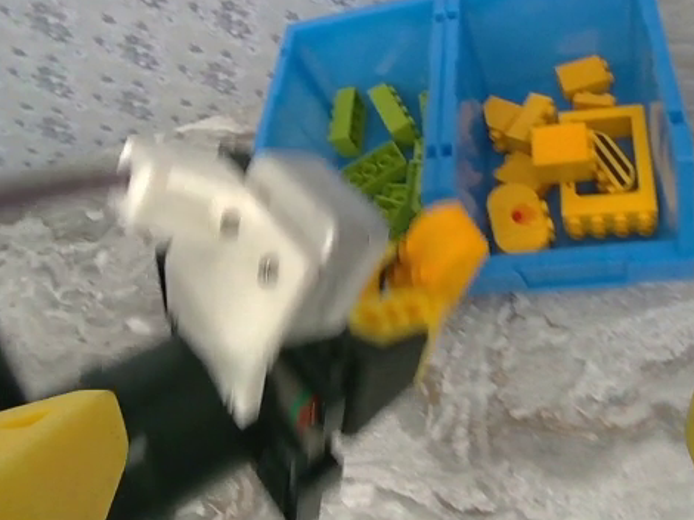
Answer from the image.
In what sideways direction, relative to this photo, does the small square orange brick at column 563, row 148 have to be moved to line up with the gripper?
left
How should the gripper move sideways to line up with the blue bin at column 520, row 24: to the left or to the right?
right
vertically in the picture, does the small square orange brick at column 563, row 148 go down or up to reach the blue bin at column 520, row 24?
up
